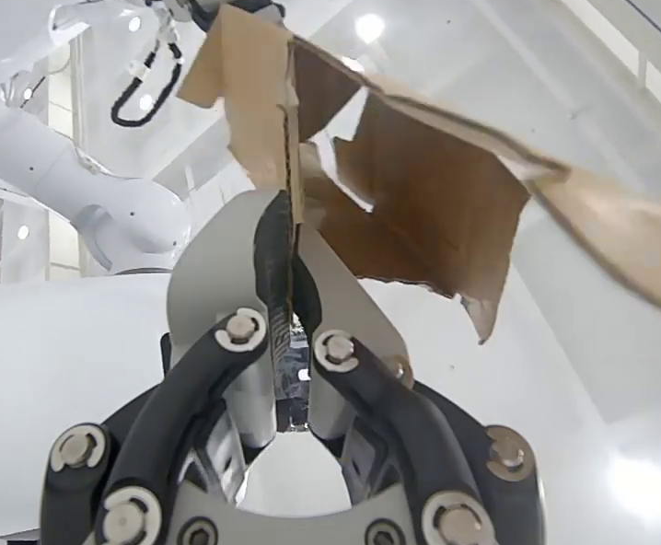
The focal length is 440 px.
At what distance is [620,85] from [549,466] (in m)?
4.00

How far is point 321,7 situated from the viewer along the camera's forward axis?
242.44 inches

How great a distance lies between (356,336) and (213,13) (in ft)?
0.72

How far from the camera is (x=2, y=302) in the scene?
0.37m

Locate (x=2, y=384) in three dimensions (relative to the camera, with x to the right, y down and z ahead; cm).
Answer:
(-26.2, 9.1, 33.2)

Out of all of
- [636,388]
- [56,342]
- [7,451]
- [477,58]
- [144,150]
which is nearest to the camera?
[7,451]

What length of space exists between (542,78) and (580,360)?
3.09 m

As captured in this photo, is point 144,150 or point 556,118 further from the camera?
point 144,150

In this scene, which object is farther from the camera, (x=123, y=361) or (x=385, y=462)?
(x=123, y=361)

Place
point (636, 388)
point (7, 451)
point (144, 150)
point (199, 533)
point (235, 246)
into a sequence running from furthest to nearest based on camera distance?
point (144, 150), point (636, 388), point (7, 451), point (235, 246), point (199, 533)

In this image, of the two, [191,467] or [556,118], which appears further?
[556,118]

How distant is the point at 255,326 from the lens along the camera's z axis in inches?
3.42

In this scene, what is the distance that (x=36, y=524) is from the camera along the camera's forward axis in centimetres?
35.1

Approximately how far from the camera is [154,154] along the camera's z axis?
664.5 centimetres

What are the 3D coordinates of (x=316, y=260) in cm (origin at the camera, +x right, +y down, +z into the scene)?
(-0.4, -0.3, 11.3)

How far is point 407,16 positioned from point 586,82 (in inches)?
94.27

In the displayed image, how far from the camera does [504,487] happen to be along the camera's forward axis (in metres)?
0.07

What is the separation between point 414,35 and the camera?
5.65m

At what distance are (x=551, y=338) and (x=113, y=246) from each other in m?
4.91

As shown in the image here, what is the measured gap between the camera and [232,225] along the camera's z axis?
10.6 cm

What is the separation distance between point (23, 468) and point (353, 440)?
36.8cm

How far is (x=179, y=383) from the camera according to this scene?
0.08 m

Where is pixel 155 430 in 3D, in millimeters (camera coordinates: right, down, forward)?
(-29, 26, 72)
